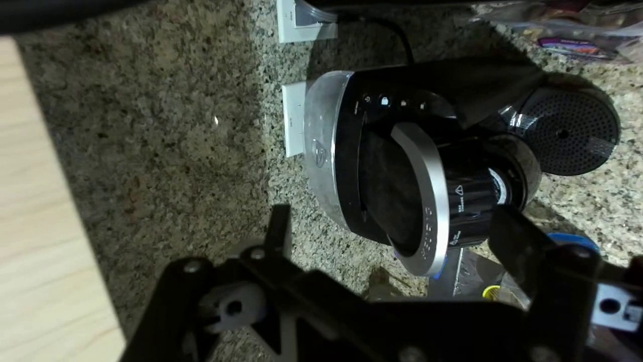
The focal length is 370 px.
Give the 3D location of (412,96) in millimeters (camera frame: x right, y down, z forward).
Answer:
(87, -83, 360)

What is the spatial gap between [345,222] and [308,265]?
0.280 meters

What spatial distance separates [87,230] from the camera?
0.424 metres

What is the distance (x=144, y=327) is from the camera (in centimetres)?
8.4

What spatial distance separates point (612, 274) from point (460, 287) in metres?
0.889

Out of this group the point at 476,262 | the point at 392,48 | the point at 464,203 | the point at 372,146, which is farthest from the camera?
the point at 476,262

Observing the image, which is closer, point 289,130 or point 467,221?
point 467,221

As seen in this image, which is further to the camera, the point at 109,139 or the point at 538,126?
the point at 538,126

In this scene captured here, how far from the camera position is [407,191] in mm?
363

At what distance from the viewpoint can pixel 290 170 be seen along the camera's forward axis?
1.997 ft

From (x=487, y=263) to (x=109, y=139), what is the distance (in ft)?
2.554

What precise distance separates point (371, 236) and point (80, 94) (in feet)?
1.171

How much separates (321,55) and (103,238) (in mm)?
393

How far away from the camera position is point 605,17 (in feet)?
1.056

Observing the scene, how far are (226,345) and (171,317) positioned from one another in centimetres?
66.3

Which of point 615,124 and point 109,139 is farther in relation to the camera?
point 615,124

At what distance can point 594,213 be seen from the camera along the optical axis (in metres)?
0.537

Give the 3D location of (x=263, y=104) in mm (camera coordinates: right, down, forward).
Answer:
(-87, -112, 533)

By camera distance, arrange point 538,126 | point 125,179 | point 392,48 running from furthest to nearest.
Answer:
point 392,48 → point 538,126 → point 125,179

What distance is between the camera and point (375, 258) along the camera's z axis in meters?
0.887

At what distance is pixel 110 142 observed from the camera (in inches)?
16.24

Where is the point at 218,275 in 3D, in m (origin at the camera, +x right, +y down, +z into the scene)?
(-0.032, 0.028, 0.111)

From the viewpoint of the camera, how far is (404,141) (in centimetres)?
32.7
